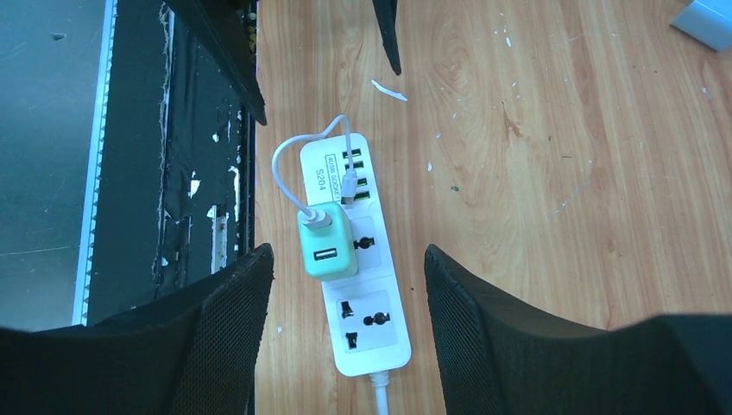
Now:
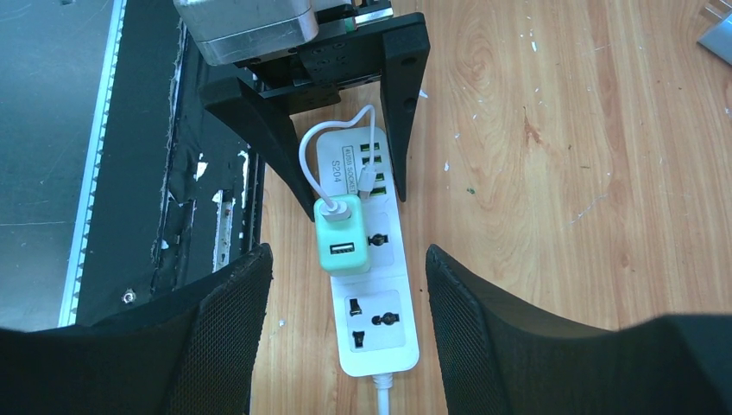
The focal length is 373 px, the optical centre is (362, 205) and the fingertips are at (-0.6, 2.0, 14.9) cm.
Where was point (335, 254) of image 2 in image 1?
[319, 260]
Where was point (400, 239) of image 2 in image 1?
[386, 241]
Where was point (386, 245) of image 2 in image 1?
[373, 248]
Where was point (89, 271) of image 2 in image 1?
[95, 292]
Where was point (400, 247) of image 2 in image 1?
[387, 248]
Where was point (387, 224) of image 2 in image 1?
[372, 227]
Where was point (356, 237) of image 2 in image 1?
[338, 242]
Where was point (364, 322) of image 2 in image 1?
[356, 323]
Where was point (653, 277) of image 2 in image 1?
[640, 260]
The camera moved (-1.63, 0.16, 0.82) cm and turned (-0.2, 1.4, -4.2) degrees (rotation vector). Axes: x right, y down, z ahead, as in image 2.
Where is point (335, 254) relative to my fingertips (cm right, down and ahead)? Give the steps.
In image 1: (319, 260)
Lens distortion: small
Without the rotation = (319, 260) rotated by (0.2, -1.4, 4.2) degrees = (306, 255)
Shift in x = 306 − 335 = -29 px
Pixels from centre = 306 − 362 = -56 px
Depth = (focal length × move right − pixels from centre × move ahead) ÷ shift = (373 × (-1.63) − (-56) × 0.82) ÷ (-29) = (-607.99 − (-45.92)) ÷ (-29) = -562.07 ÷ (-29) = 19.4 cm
Right of the camera = (x − centre x) × depth ÷ focal length = (335 − 362) × 19.4 ÷ 373 = -1.4 cm
Down from the camera = (y − centre y) × depth ÷ focal length = (254 − 205) × 19.4 ÷ 373 = 2.5 cm
Offset = (right, down, depth) − fingertips = (-1.4, 2.5, 19.4) − (-0.6, 2.0, 14.9) = (-0.8, 0.5, 4.5) cm
Between the fingers? no
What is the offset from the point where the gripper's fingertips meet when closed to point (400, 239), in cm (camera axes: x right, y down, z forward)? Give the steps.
In image 1: (386, 241)
Lens distortion: small
Without the rotation = (386, 241) rotated by (0.2, -1.4, 4.2) degrees = (374, 241)
Shift in x = 374 − 400 = -26 px
Pixels from centre = 374 − 362 = 12 px
Depth = (focal length × move right − pixels from centre × move ahead) ÷ shift = (373 × (-1.63) − 12 × 0.82) ÷ (-26) = (-607.99 − 9.84) ÷ (-26) = -617.83 ÷ (-26) = 23.8 cm
Right of the camera = (x − centre x) × depth ÷ focal length = (400 − 362) × 23.8 ÷ 373 = 2.4 cm
Down from the camera = (y − centre y) × depth ÷ focal length = (239 − 205) × 23.8 ÷ 373 = 2.2 cm
Offset = (right, down, depth) − fingertips = (2.4, 2.2, 23.8) − (-0.6, 2.0, 14.9) = (3.0, 0.2, 8.9) cm
Between the fingers? no
